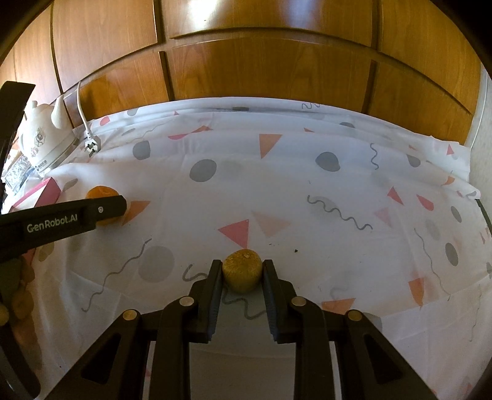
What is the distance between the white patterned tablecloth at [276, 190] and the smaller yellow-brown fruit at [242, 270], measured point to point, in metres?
0.090 m
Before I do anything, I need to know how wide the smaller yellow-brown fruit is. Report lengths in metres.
0.025 m
